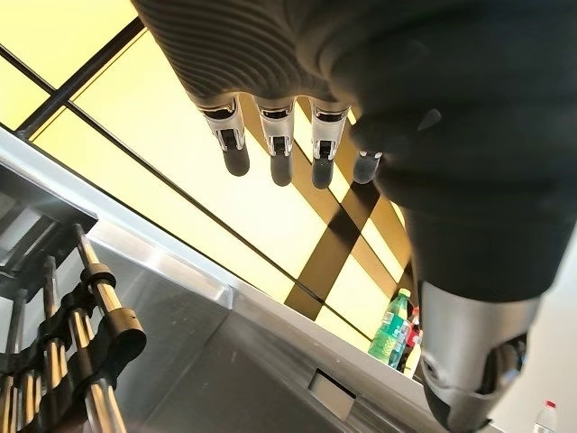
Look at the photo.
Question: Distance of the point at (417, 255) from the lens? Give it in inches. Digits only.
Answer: 2.9

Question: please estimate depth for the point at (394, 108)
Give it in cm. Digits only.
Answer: 5.6

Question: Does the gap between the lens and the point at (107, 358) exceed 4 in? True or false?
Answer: True

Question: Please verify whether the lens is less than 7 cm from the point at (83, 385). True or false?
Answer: False

